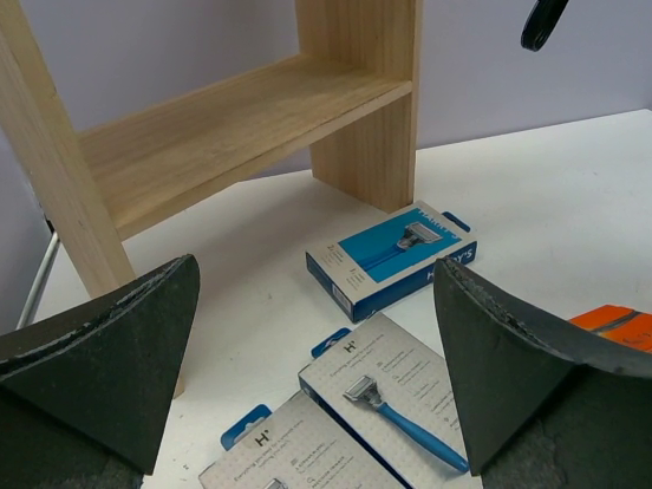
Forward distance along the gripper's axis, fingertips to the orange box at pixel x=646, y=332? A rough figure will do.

0.10 meters.

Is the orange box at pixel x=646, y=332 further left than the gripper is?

No.

